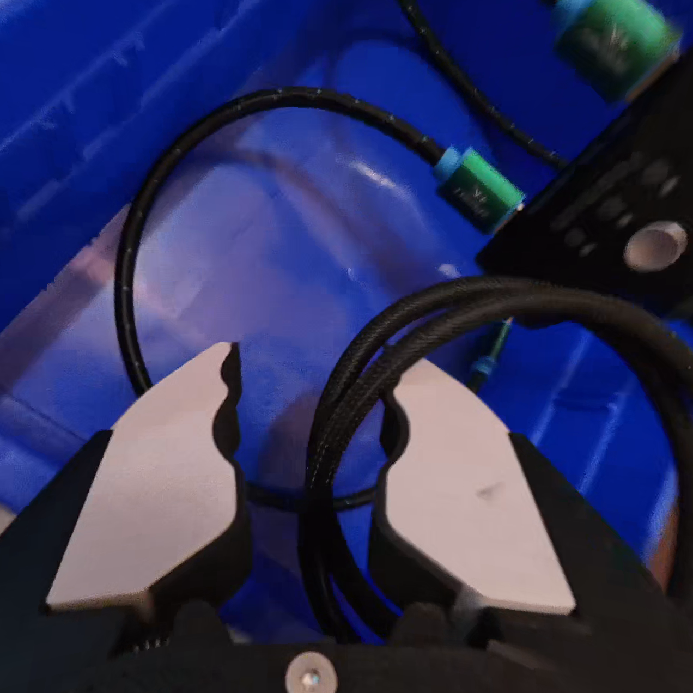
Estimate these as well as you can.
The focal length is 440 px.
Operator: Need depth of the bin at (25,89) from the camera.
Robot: 8.2 centimetres.
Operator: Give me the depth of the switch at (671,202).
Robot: 12.8 centimetres.
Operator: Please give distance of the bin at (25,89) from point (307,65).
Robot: 15.9 centimetres.
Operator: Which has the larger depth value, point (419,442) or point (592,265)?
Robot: Point (592,265).
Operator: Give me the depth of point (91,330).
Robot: 15.8 centimetres.
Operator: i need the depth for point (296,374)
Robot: 19.8 centimetres.
